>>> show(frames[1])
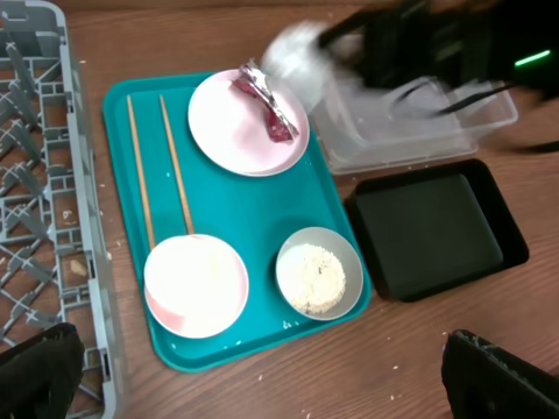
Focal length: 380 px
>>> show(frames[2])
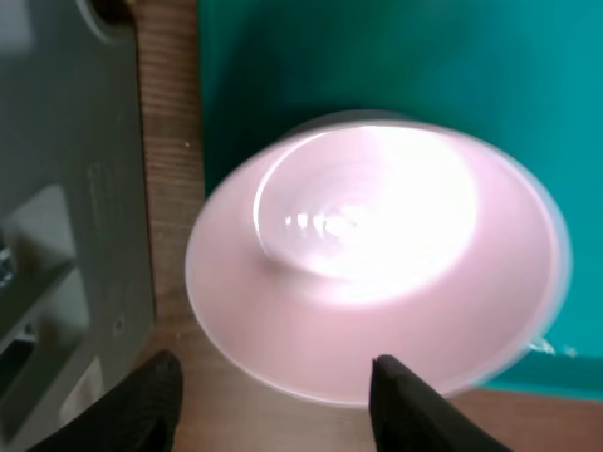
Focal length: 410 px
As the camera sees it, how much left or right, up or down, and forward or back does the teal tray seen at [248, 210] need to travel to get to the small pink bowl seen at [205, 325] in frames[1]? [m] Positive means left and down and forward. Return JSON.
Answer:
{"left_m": 0.04, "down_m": 0.13, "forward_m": -0.11}
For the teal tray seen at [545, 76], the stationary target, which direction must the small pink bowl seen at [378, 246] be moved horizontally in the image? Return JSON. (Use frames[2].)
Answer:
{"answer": "right"}
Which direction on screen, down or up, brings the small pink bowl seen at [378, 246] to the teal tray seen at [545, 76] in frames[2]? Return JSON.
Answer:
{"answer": "up"}
